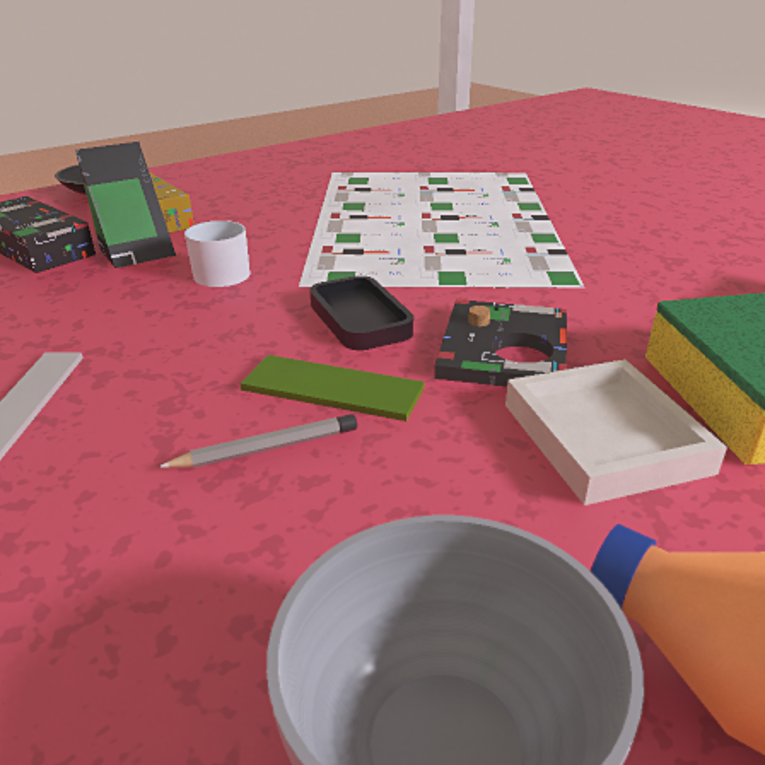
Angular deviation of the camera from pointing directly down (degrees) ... 58°
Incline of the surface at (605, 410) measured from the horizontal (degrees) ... 0°
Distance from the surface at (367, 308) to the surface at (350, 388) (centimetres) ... 10.2 cm
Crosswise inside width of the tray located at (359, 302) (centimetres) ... 4.0 cm
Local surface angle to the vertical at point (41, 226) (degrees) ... 88°
